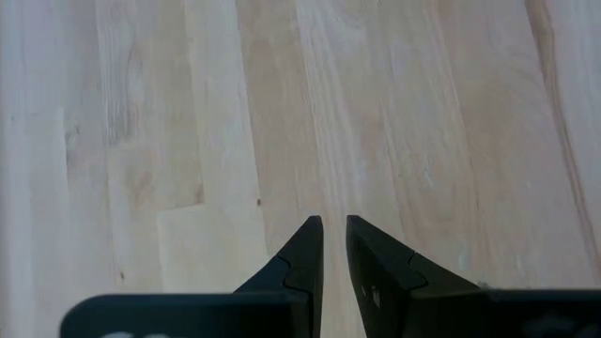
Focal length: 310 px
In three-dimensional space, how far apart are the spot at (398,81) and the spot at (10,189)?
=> About 14.6in apart.
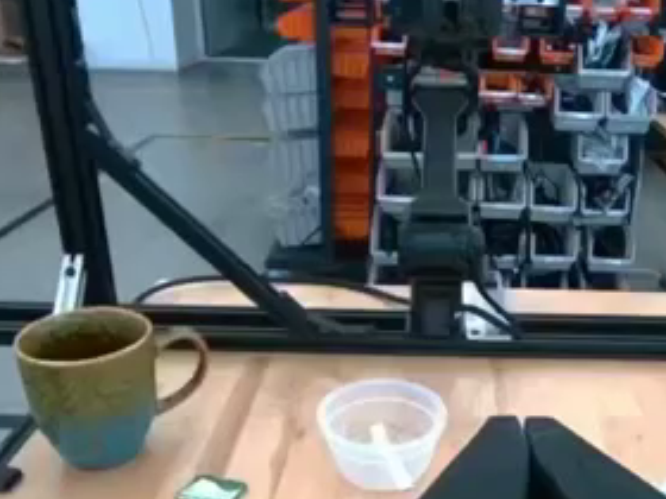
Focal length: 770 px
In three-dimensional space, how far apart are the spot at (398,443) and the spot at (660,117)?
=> About 72.6in apart.
